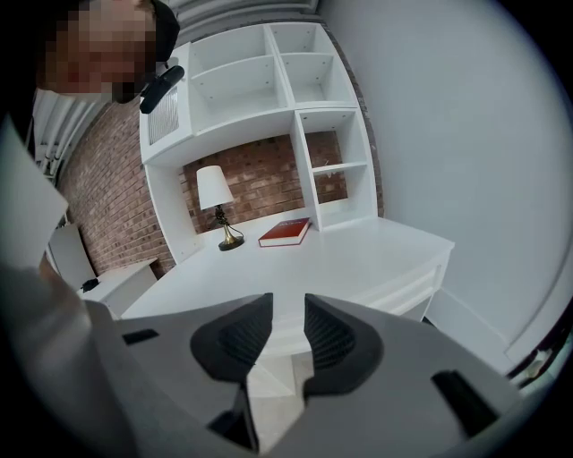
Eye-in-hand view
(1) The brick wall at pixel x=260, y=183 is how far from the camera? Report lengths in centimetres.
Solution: Roughly 78.0 centimetres.
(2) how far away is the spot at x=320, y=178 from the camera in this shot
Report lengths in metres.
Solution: Around 0.807 metres.
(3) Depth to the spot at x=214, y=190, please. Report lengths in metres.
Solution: I'd estimate 0.513 metres.
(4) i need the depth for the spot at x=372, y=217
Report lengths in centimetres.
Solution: I'd say 56.3 centimetres.
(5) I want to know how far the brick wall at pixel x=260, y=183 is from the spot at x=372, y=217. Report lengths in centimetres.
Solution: Looks like 63.6 centimetres.
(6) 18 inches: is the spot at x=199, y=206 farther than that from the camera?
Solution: yes
